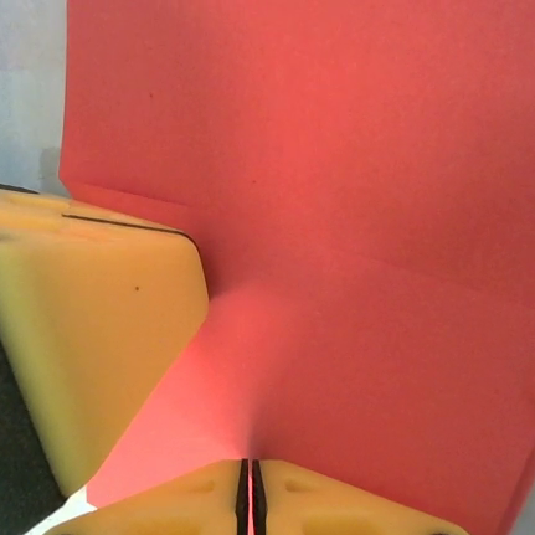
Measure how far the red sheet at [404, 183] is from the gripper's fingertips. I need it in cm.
Distance is 6.1 centimetres.
